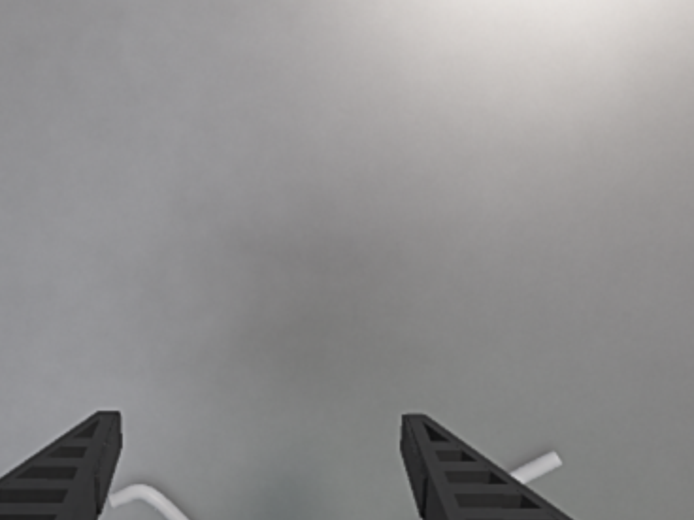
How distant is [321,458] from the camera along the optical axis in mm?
261

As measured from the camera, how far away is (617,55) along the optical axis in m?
0.244

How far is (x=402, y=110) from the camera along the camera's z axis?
24.2 centimetres

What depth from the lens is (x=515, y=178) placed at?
249 millimetres

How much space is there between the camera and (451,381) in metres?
0.259

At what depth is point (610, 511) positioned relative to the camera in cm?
27.1

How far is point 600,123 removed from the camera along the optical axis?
0.248m

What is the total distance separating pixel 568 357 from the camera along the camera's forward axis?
0.855ft
